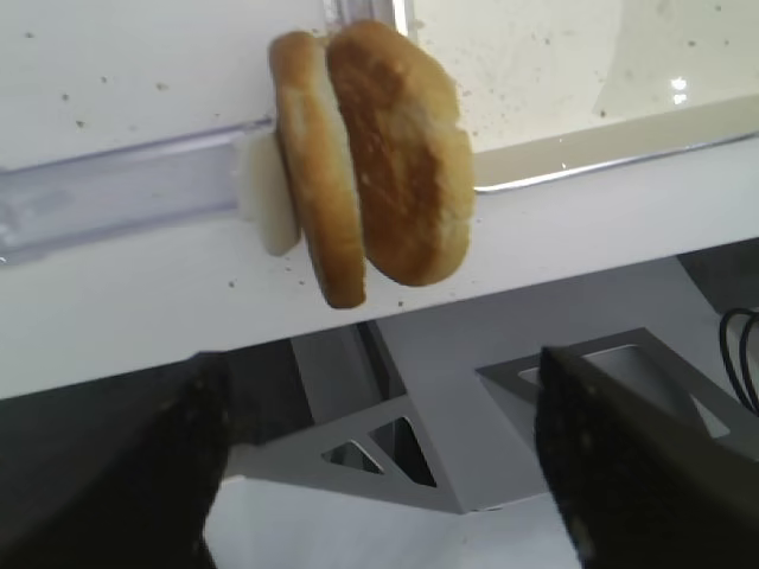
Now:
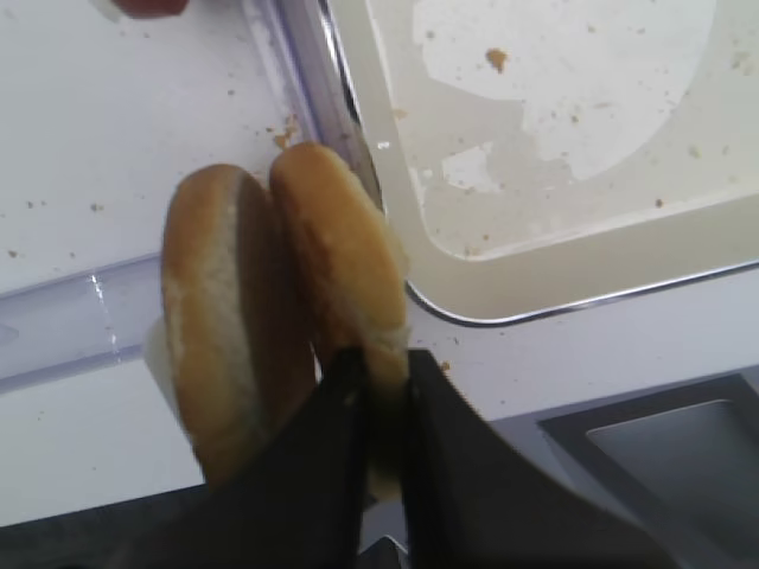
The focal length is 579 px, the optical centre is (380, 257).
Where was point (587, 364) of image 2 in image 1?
[543, 251]
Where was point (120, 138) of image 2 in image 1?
[191, 25]
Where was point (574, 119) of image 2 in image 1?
[547, 41]
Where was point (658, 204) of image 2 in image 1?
[602, 114]
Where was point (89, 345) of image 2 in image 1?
[136, 215]
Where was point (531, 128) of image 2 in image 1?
[516, 45]
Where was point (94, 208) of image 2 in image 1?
[159, 86]
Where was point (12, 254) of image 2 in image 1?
[79, 123]
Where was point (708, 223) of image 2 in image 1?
[638, 129]
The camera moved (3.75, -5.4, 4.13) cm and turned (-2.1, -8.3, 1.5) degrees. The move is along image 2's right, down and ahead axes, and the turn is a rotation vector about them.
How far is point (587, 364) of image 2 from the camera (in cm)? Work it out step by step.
In image 1: (543, 251)
Lens distortion: small
With the camera's turn undone = (543, 251) rotated by (2.1, 8.3, -1.5) degrees = (638, 223)
Parallax in y = 223 - 364 = -141 px
Pixels from centre = 223 - 257 = -34 px
Depth = (focal length * move down - pixels from centre * move ahead) / parallax = (579 * (-5.4) - (-34) * 4.13) / (-141) = (-3126.6 - (-140.42)) / (-141) = -2986.18 / (-141) = 21.2 cm
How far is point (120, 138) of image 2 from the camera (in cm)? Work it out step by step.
In image 1: (191, 25)
Lens distortion: small
With the camera's turn undone = (191, 25) rotated by (2.1, 8.3, -1.5) degrees = (272, 13)
Parallax in x = 272 - 120 = 152 px
Pixels from centre = 272 - 380 = -108 px
Depth = (focal length * move right - pixels from centre * move ahead) / parallax = (579 * 3.75 - (-108) * 4.13) / 152 = (2171.25 - (-446.04)) / 152 = 2617.29 / 152 = 17.2 cm
